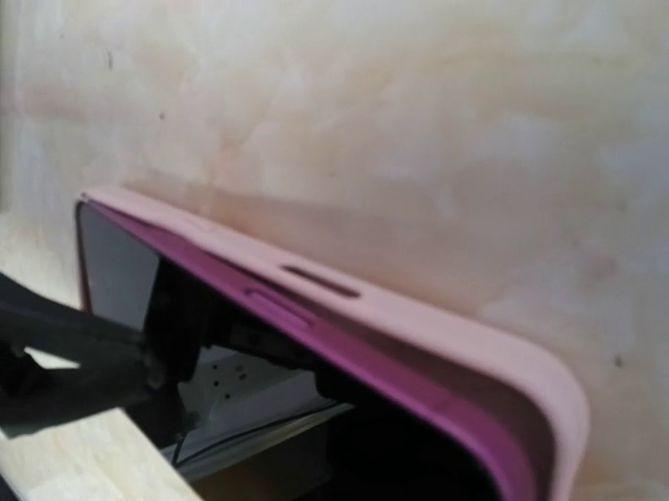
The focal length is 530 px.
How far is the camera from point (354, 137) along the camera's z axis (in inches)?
3.85

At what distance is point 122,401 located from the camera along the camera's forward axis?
0.129 m

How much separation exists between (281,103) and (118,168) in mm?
72

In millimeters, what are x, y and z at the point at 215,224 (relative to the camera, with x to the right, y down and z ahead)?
(-28, -6, 129)

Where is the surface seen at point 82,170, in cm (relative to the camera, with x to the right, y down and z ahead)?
(-8.5, -2.8, 17.2)

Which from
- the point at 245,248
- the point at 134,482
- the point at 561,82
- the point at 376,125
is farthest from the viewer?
the point at 134,482

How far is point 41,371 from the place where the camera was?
150 mm

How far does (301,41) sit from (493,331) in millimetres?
65

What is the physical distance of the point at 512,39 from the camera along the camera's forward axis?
7.5cm

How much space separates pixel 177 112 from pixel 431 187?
2.88 inches

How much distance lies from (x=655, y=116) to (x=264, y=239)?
82 millimetres

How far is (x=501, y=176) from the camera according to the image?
0.082 m

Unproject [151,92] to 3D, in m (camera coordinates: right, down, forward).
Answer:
(-0.048, -0.043, 0.136)

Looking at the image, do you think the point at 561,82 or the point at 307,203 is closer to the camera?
the point at 561,82

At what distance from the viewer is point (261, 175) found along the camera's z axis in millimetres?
116

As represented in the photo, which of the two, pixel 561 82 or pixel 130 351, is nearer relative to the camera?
pixel 561 82

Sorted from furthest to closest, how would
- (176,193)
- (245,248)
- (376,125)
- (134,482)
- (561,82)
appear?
1. (134,482)
2. (176,193)
3. (245,248)
4. (376,125)
5. (561,82)

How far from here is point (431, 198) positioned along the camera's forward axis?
0.297 feet

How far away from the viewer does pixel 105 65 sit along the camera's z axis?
5.87 inches

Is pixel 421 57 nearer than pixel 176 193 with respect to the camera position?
Yes

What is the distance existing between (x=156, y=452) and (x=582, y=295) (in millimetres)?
163

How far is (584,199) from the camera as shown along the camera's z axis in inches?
2.91
